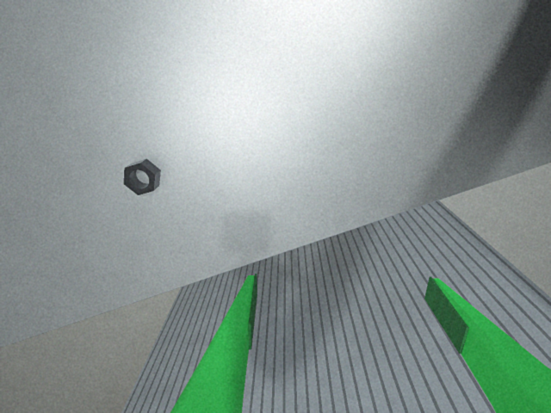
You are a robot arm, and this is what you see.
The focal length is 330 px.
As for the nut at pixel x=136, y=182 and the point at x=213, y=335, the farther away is the point at x=213, y=335.
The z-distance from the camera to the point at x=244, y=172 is 42.6 cm.
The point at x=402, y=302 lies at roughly 75.2 cm from the camera.
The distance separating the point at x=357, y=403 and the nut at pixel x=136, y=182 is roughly 52.7 cm.
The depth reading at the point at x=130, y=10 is 35.8 cm.
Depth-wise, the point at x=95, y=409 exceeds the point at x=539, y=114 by 135.3 cm.
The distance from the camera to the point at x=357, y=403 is 58.6 cm.
